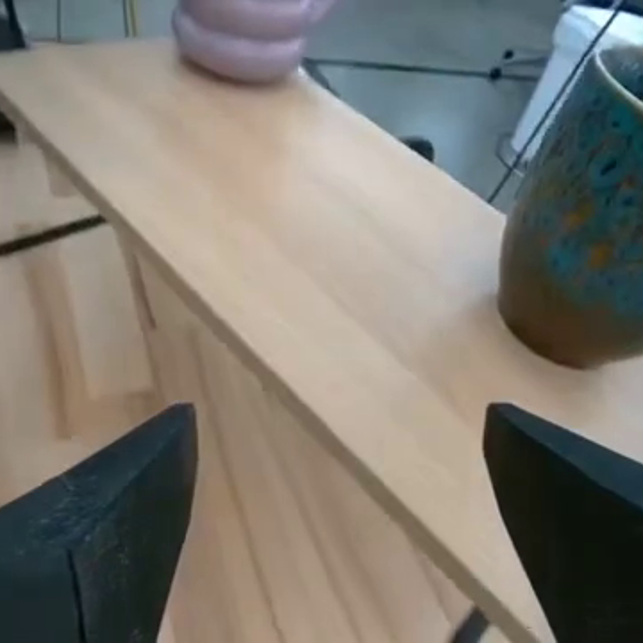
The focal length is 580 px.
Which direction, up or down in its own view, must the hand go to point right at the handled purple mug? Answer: up
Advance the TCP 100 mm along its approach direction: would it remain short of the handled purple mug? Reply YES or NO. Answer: YES
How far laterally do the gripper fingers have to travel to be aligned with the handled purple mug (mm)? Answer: left 43 mm
